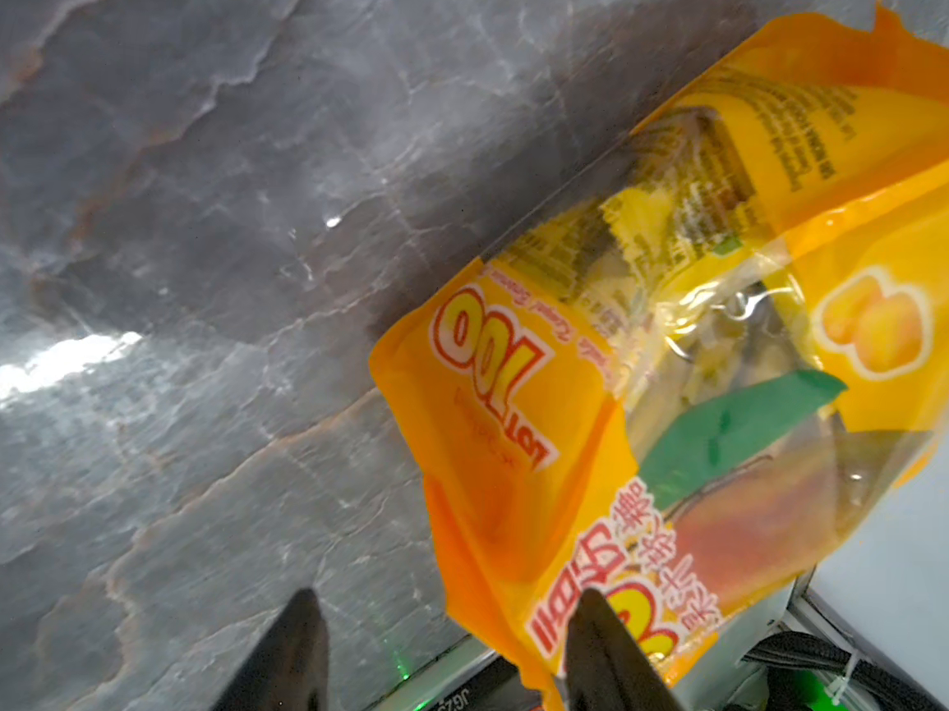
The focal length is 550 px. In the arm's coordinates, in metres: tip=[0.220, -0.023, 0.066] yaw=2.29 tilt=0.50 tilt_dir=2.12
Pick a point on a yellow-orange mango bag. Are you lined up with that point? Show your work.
Yellow-orange mango bag: at (665, 391)
Going straight down, the gripper lands at: (334, 413)
Offset right in the image ≈ 0.056 m
Offset up in the image ≈ 0.021 m
Image right, in the arm's axes = (cos(yaw), sin(yaw)) = (cos(2.29), sin(2.29)) = (-0.659, 0.752)
Image up, in the arm's axes = (-sin(yaw), cos(yaw)) = (-0.752, -0.659)
Move = offset right × image right + offset up × image up = 0.056 × (-0.659, 0.752) + 0.021 × (-0.752, -0.659) = (-0.053, 0.028) m
New position = tip + move = (0.220, -0.023) + (-0.053, 0.028) = (0.167, 0.005) m
Distance to move = √((-0.053)² + 0.028²) = 0.060 m
Lined up (within 0.02 m)? 0.060 ≥ 0.02, so no
